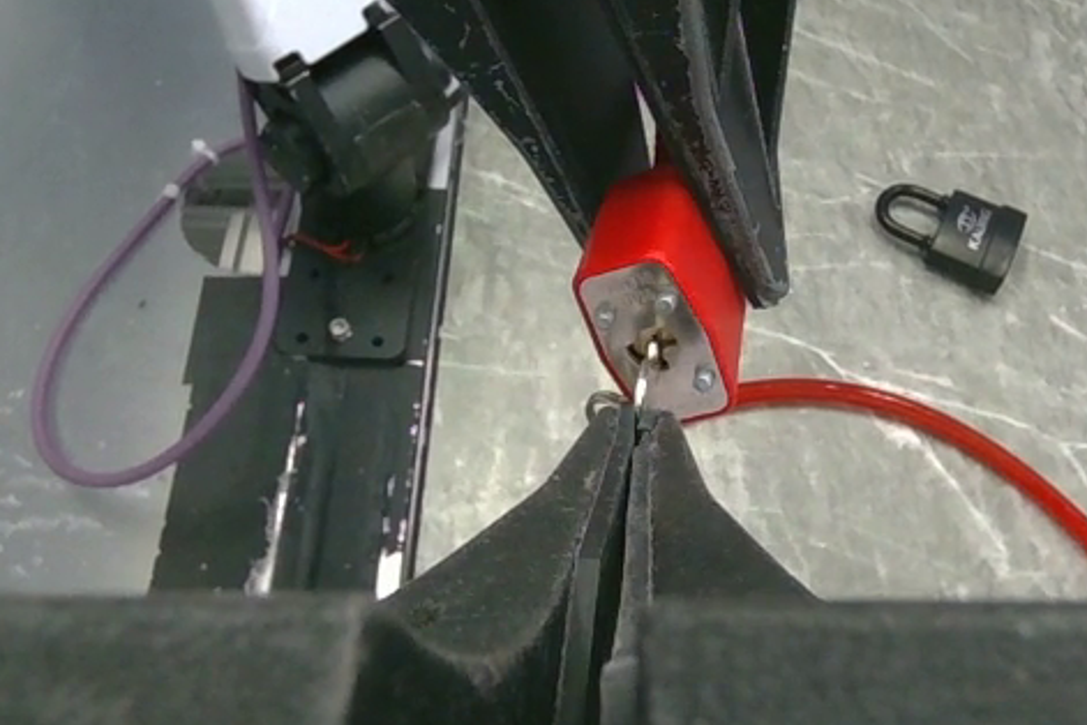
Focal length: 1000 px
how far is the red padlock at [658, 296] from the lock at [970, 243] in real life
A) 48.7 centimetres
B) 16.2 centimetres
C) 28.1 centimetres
A)
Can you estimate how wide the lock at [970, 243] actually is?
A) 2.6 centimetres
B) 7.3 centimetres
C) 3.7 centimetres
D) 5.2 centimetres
D)
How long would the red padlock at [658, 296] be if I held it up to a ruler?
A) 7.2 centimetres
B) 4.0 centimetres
B)
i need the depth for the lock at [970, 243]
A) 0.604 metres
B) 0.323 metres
A)
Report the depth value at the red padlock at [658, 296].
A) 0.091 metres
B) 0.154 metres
B)
